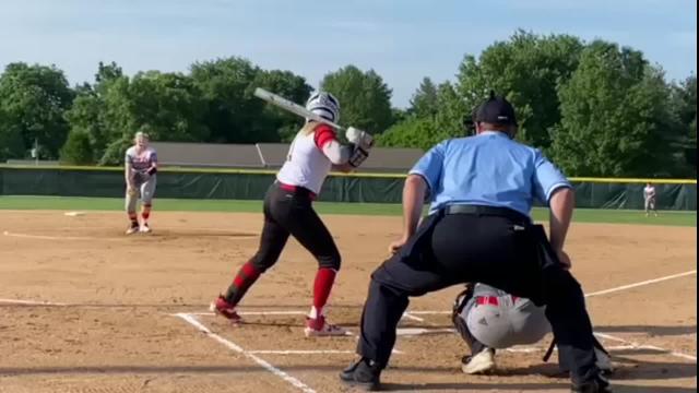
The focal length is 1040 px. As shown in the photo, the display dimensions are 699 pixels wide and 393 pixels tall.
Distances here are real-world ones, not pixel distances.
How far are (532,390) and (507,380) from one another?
32 centimetres

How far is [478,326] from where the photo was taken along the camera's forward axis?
21.9 feet

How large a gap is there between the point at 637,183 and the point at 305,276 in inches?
1345

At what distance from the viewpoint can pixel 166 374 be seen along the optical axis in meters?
6.50

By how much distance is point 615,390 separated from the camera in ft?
20.9

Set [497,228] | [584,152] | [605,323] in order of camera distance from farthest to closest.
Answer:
1. [584,152]
2. [605,323]
3. [497,228]

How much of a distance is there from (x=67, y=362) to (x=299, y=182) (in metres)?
2.29

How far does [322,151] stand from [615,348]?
268 centimetres

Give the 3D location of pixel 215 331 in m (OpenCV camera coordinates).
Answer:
(-1.06, 1.07, 8.25)

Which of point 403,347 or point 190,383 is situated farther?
point 403,347

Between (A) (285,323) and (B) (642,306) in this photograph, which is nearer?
(A) (285,323)

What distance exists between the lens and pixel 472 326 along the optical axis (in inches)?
266

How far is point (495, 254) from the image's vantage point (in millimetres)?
5617

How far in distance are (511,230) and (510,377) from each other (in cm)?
149

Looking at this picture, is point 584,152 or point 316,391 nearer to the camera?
point 316,391

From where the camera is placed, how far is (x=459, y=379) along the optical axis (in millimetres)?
6617

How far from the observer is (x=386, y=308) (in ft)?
19.9

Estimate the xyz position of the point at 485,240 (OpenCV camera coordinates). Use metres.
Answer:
(0.73, 0.24, 5.63)

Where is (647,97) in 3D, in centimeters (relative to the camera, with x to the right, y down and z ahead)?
(2176, -723, 7619)

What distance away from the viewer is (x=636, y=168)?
7644 cm

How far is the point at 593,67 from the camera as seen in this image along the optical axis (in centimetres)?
7794

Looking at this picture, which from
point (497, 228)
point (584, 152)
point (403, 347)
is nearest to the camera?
point (497, 228)

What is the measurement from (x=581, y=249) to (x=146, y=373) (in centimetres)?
1316
